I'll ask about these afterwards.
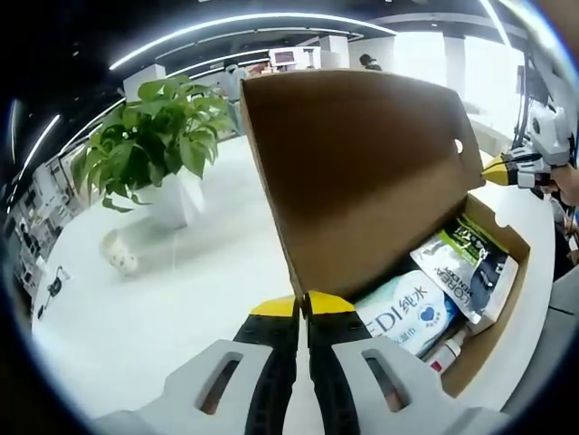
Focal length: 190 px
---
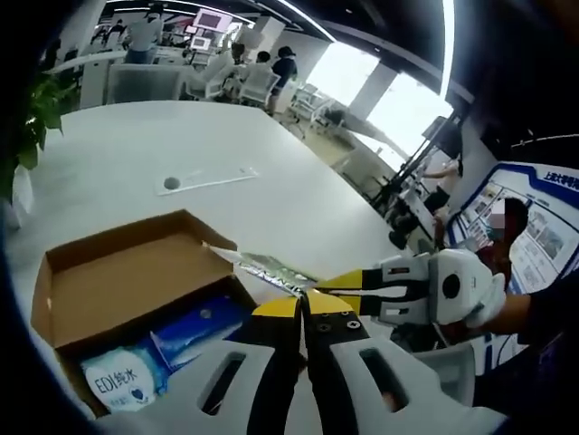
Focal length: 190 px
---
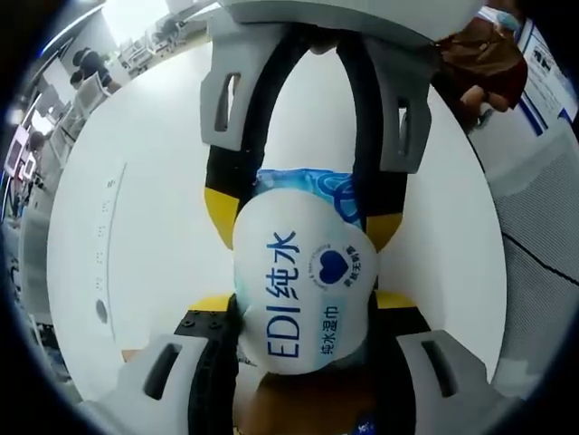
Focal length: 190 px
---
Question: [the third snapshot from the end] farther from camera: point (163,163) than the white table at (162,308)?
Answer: yes

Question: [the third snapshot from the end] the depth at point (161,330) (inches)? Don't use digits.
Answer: eight inches

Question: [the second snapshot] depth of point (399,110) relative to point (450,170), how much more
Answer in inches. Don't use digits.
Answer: seventy-five inches

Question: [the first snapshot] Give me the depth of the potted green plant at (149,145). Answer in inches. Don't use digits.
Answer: nine inches

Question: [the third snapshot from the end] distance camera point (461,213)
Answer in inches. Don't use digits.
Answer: nine inches

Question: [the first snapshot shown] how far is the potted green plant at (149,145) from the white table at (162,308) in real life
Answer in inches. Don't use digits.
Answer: ten inches

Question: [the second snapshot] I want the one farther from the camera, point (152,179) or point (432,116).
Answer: point (432,116)

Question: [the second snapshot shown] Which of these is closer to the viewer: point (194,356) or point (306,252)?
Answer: point (194,356)

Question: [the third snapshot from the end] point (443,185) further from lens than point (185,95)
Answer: no

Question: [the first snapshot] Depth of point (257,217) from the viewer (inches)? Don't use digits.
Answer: fifteen inches

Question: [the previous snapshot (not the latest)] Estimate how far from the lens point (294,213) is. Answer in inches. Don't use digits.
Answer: twenty inches

